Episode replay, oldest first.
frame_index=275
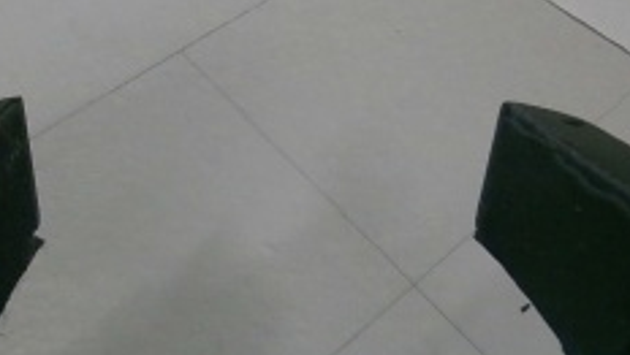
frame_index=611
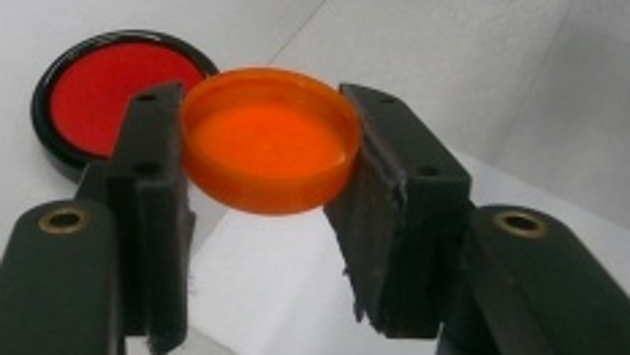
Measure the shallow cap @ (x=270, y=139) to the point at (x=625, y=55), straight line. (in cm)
23.1
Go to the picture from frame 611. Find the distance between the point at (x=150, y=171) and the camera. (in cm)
7.4
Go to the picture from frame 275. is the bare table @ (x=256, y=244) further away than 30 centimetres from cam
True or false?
false
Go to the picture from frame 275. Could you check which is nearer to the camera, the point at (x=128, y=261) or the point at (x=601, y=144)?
point at (x=601, y=144)
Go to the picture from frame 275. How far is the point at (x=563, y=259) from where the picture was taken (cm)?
8.7
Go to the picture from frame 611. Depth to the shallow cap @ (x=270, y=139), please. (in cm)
8.5
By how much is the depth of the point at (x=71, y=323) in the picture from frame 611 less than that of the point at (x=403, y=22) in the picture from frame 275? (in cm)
13.4
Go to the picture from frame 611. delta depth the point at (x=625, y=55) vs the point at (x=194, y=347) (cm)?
10.1
